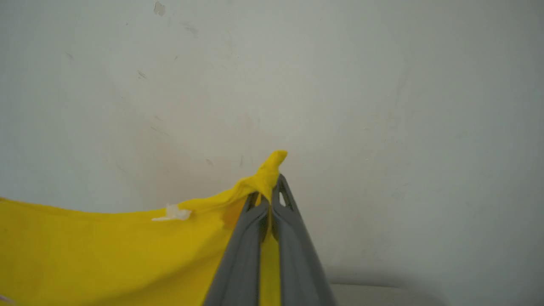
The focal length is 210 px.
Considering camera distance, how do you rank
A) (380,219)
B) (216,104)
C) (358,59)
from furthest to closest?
(380,219) > (216,104) > (358,59)

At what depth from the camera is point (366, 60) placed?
274mm

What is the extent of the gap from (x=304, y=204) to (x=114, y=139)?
0.39 meters

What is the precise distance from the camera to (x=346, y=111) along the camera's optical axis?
0.31m

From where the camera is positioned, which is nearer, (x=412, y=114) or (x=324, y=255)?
(x=412, y=114)

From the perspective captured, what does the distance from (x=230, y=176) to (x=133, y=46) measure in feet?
0.85

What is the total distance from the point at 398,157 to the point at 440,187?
0.346 feet

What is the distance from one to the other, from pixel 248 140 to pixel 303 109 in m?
0.11

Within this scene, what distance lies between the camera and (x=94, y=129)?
387 mm

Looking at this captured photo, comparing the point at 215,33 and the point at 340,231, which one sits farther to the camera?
the point at 340,231

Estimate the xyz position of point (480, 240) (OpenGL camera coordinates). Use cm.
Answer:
(43.7, -18.2, -41.4)

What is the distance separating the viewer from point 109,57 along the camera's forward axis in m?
0.31

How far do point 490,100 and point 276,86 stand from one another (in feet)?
0.98

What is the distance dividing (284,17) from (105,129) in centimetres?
37.0

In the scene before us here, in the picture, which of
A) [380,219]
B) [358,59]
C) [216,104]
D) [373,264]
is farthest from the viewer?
[373,264]

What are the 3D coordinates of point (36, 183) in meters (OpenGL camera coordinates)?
(-0.585, -0.079, -0.502)

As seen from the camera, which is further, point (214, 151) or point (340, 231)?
point (340, 231)

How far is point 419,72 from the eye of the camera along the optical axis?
0.894ft

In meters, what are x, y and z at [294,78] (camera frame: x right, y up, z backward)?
(0.035, 0.104, -0.297)

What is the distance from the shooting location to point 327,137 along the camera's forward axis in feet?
1.11

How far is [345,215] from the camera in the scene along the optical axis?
423 mm

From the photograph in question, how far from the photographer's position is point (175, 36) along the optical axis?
0.29 metres

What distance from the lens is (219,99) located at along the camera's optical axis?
32.6cm
